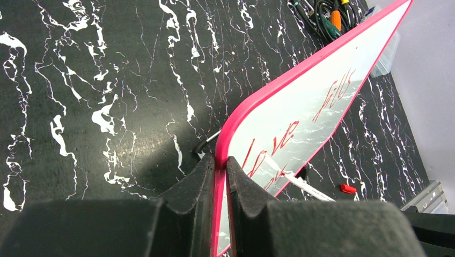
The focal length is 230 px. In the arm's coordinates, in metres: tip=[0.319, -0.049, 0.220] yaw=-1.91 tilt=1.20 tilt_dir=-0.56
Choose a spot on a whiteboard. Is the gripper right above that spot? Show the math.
Whiteboard: at (281, 124)
Where the gripper would land: (149, 176)
Error right in the picture ≈ 0.058 m
Error up in the picture ≈ 0.032 m
Picture right, in the arm's axes = (cos(yaw), sin(yaw)) = (cos(-1.91), sin(-1.91)) = (-0.333, -0.943)
Picture up, in the arm's axes = (-sin(yaw), cos(yaw)) = (0.943, -0.333)
Move = error right × picture right + error up × picture up = 0.058 × (-0.333, -0.943) + 0.032 × (0.943, -0.333) = (0.011, -0.065) m
Goal = tip + move = (0.319, -0.049) + (0.011, -0.065) = (0.330, -0.114) m
Distance to move = √(0.011² + (-0.065)²) = 0.066 m
Lined up (within 0.02 m)? 0.066 ≥ 0.02, so no
